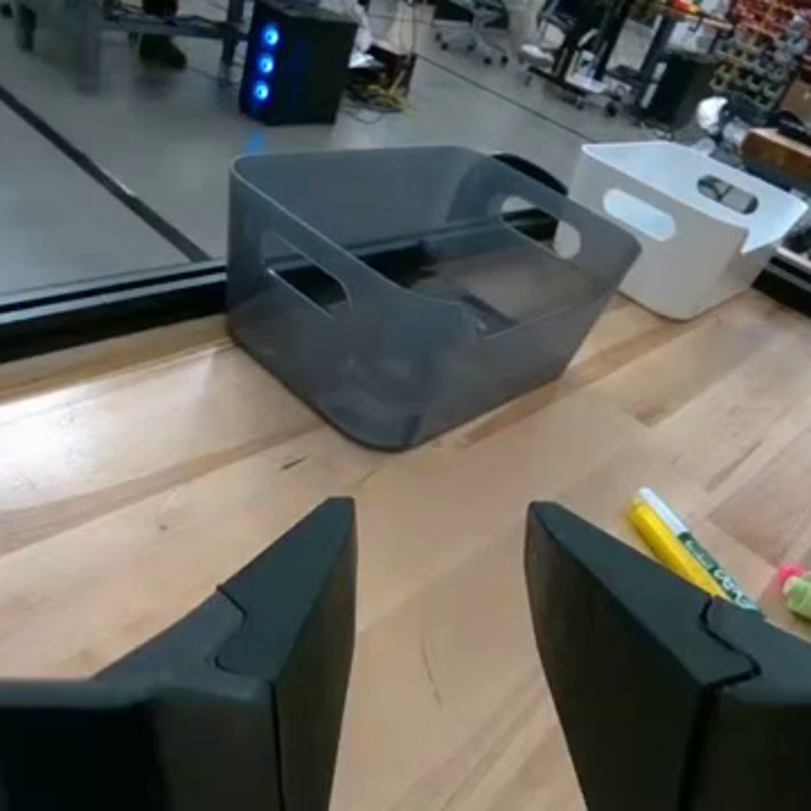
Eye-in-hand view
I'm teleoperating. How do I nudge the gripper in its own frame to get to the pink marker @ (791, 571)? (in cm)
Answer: Right by 17.5 centimetres, down by 12.7 centimetres, forward by 19.2 centimetres
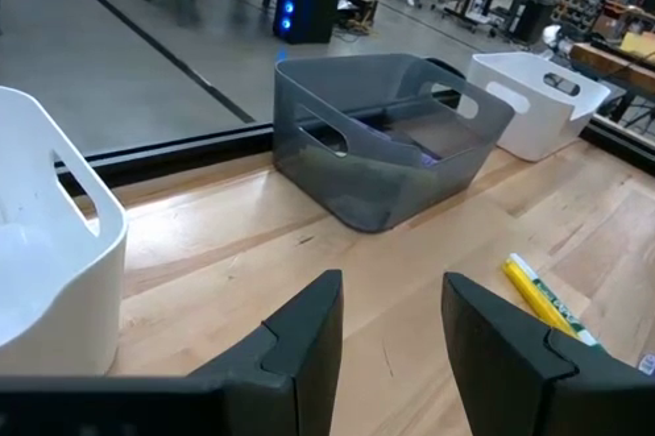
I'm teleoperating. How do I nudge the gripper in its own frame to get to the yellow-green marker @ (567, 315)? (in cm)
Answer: Right by 13.3 centimetres, down by 10.9 centimetres, forward by 16.0 centimetres
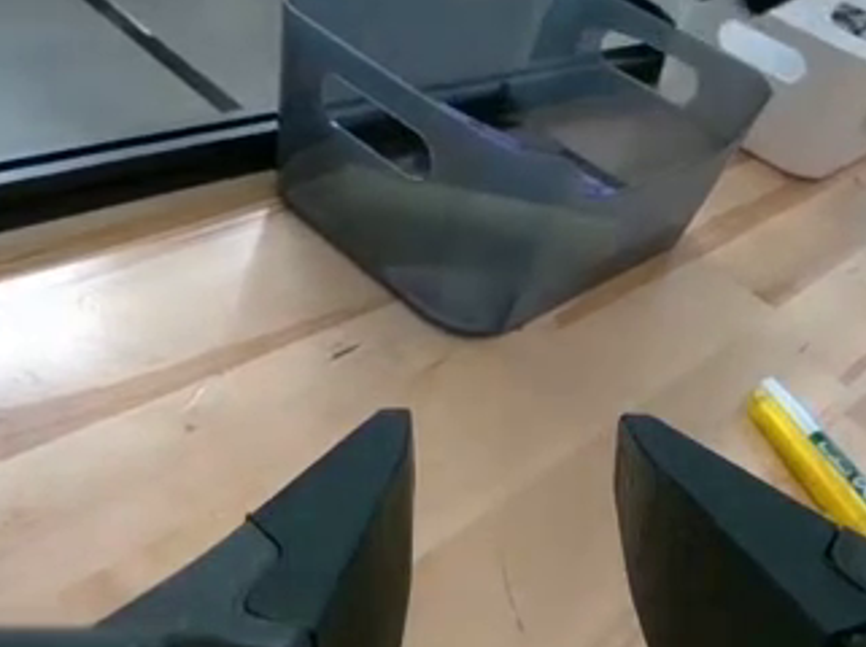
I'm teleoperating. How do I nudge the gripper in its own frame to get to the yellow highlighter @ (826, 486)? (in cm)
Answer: Right by 12.0 centimetres, down by 10.7 centimetres, forward by 16.7 centimetres
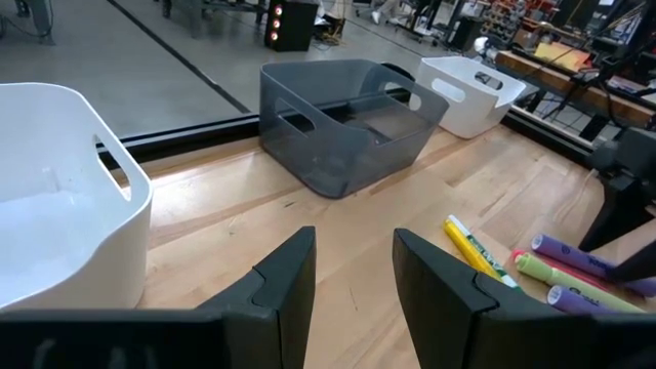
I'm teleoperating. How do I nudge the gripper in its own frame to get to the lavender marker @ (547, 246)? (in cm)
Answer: Right by 21.0 centimetres, down by 11.6 centimetres, forward by 19.8 centimetres
